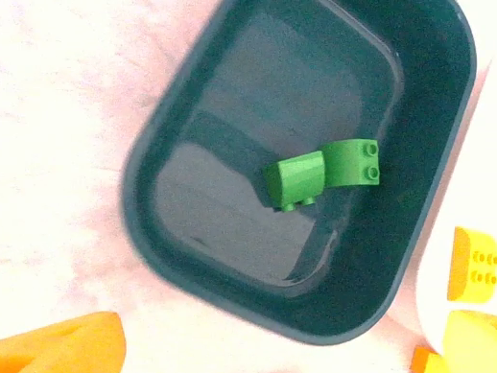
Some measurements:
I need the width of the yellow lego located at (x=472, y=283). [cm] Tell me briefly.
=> The estimated width of the yellow lego located at (x=472, y=283) is 3.5 cm.
